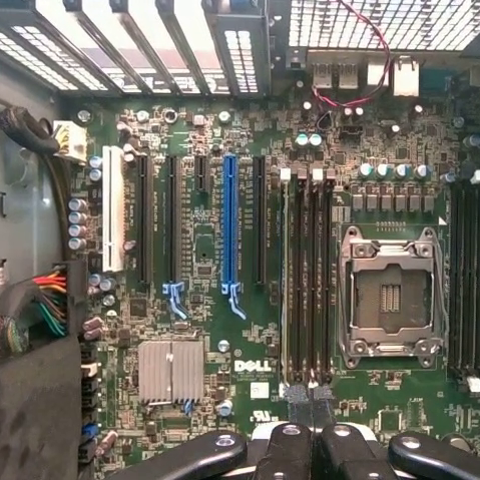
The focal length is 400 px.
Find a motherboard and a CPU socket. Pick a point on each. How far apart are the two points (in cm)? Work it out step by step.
Motherboard: at (281, 245), depth ≈ 28.6 cm
CPU socket: at (392, 301), depth ≈ 28.8 cm
Difference across the image ≈ 9.1 cm
Depth difference = 28.8 − 28.6 = 0.2 cm
Straight-line distance = √(difference across the image² + depth difference²) = √(9.1² + 0.2²) = 9.1 cm
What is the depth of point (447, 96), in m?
0.29
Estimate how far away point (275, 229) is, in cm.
28.6
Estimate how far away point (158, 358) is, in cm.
27.5
